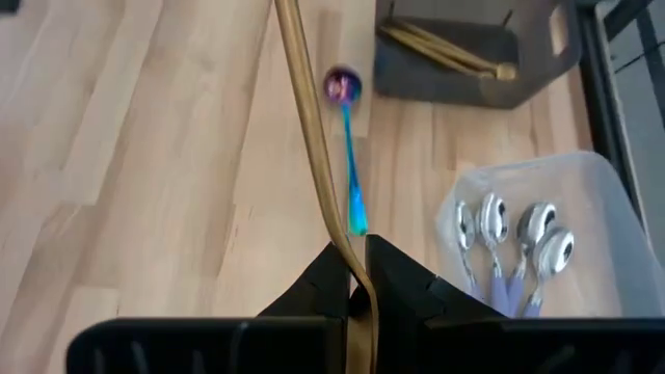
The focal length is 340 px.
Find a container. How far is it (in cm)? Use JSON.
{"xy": [521, 32], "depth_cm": 41.1}
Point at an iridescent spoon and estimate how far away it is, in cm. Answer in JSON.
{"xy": [343, 83], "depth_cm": 38.6}
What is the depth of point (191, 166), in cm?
35.7
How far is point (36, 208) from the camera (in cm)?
33.7
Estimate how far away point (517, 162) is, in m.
0.369
